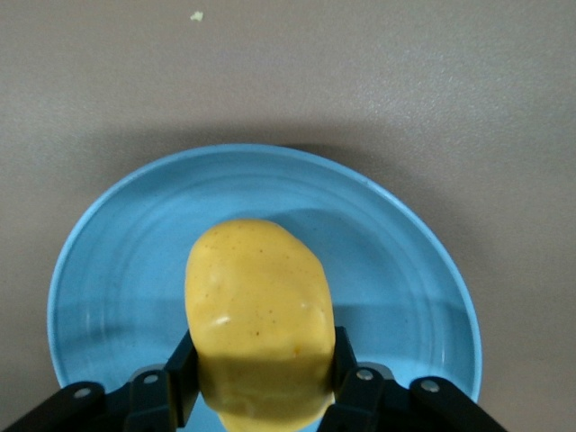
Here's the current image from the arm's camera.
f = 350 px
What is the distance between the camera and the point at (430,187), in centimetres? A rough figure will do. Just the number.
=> 15
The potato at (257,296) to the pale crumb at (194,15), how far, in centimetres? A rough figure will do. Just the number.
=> 12
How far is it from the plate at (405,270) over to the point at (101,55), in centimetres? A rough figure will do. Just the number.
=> 17
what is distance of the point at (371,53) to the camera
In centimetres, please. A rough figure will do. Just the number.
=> 14
